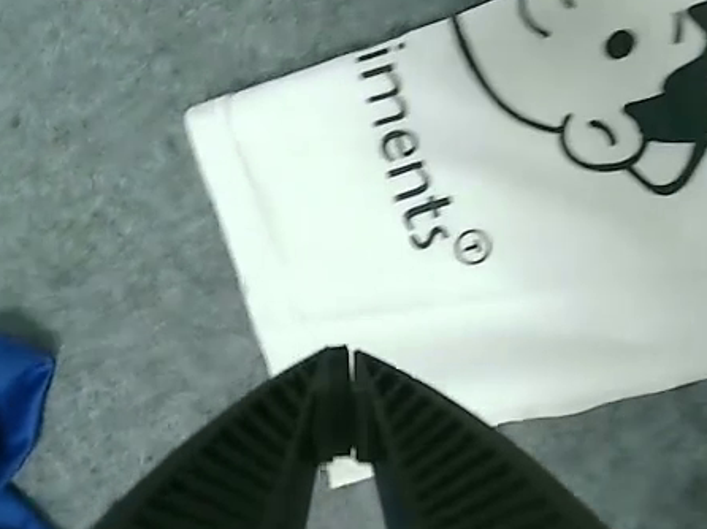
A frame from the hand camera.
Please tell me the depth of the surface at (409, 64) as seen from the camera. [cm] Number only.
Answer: 23.3
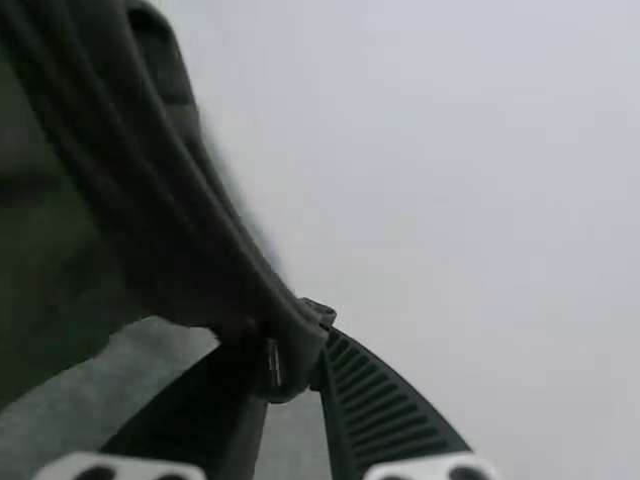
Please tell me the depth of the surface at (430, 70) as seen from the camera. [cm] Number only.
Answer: 30.0
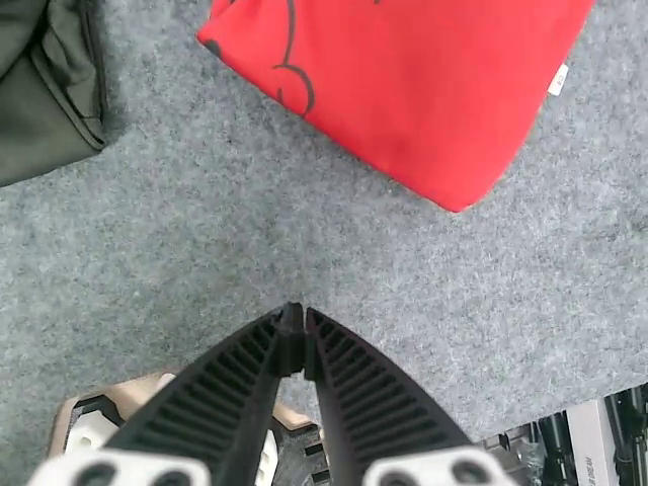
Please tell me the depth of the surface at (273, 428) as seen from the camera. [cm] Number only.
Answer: 24.7
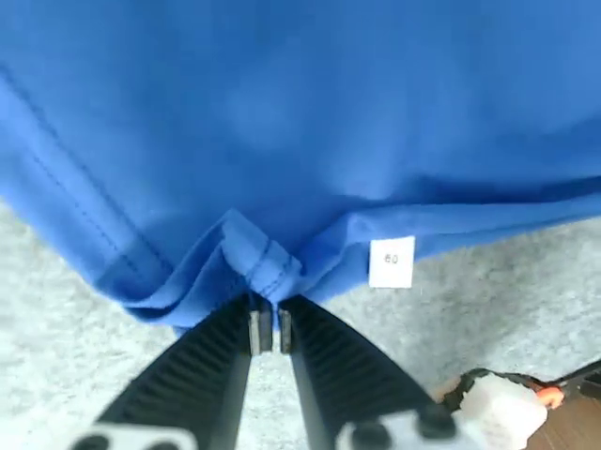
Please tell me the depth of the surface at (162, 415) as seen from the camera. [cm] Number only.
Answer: 8.3
